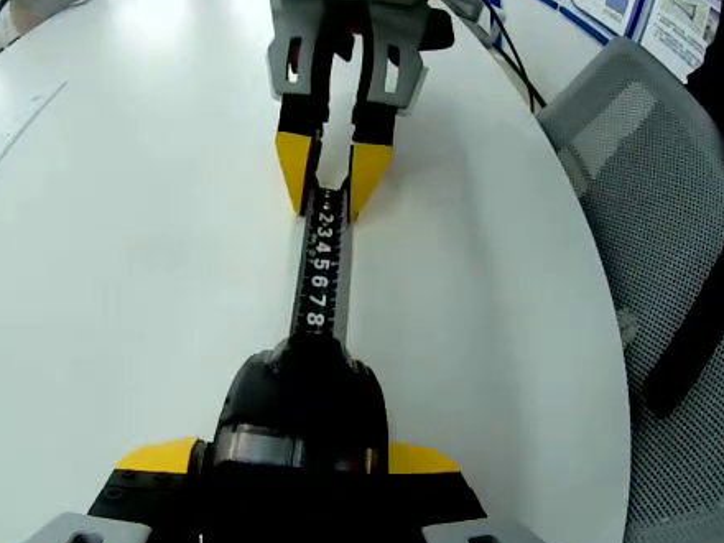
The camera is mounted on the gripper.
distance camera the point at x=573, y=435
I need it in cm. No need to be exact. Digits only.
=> 17
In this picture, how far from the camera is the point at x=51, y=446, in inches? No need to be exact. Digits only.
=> 5
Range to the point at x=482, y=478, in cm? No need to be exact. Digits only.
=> 15
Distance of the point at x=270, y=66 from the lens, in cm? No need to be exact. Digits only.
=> 18
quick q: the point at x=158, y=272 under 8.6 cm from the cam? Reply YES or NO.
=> NO.
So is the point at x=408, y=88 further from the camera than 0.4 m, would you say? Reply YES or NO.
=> NO.
